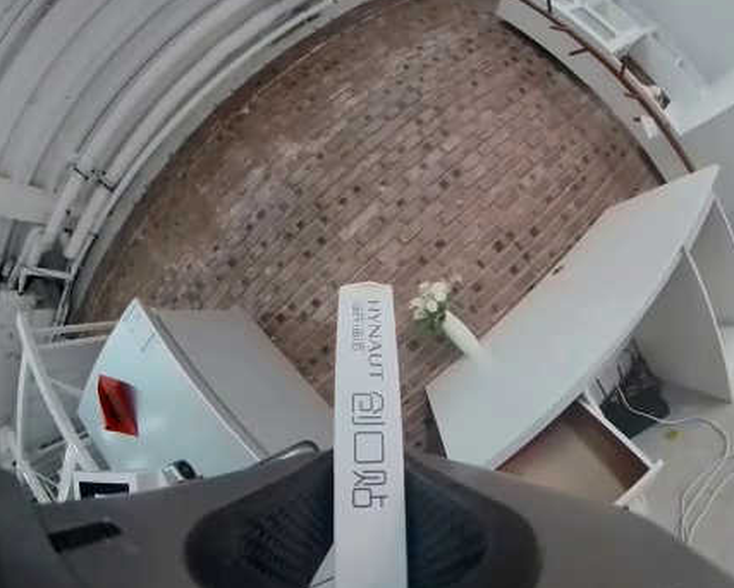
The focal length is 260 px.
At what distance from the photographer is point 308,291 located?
1.081m

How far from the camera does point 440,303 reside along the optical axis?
0.861 metres

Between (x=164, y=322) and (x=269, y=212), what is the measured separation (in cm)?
71.3

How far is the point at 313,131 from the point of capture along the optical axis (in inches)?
44.23

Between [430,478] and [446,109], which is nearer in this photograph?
[430,478]

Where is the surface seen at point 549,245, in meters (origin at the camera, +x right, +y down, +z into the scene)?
(0.787, -0.233, 1.009)

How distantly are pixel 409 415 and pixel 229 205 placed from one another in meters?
1.250

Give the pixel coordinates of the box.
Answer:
(372,413)

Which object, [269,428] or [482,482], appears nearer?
[482,482]

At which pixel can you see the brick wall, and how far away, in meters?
(403, 134), 1.086 meters

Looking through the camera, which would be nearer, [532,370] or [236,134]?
[532,370]

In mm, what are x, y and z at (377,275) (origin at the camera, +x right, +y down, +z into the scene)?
(42, -74, 1060)

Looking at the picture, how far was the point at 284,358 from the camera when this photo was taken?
39.02 inches

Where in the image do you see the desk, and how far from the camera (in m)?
[593, 308], 0.548 m

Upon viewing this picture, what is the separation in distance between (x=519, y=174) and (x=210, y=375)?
137.0 centimetres

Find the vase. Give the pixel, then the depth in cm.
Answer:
(451, 322), 92.2 cm

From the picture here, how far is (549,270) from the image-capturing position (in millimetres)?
1002

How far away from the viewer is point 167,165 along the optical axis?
3.928 ft

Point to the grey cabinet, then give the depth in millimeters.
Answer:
(215,396), 527 millimeters

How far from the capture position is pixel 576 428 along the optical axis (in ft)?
1.670

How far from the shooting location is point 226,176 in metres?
1.151

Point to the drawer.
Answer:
(583, 461)

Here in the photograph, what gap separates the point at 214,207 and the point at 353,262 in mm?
739
